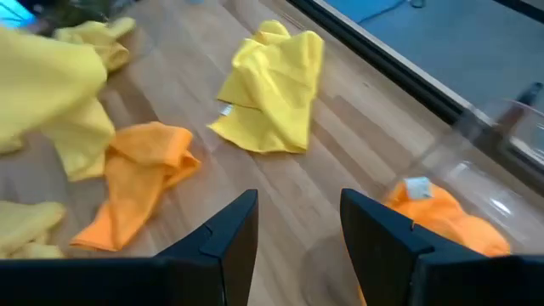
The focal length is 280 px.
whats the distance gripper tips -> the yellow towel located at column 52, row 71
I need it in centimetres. It measures 33 cm.
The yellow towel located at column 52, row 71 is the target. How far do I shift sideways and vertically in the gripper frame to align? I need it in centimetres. It's 25 cm to the left and 4 cm up in the gripper's frame.
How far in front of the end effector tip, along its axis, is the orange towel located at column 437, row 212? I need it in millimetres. 117 mm or so.
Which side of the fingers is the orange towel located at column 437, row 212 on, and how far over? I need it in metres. Should be 0.13 m to the right.
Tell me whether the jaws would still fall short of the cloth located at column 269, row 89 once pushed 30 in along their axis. no
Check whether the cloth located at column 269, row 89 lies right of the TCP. no
